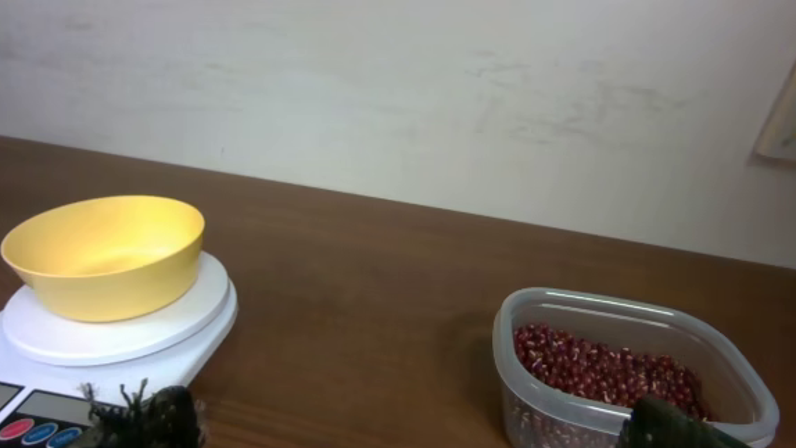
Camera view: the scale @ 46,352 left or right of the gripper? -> Left.
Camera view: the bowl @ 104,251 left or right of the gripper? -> Left.
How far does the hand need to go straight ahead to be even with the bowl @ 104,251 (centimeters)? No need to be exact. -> Around 25 centimeters.
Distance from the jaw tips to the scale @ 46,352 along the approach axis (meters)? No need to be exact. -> Around 0.15 meters.
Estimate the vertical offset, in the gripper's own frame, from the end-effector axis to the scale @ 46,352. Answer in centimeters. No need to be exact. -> Down by 10 centimeters.
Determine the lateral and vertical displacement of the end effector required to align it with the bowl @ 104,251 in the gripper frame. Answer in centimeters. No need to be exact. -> Left by 25 centimeters; down by 8 centimeters.
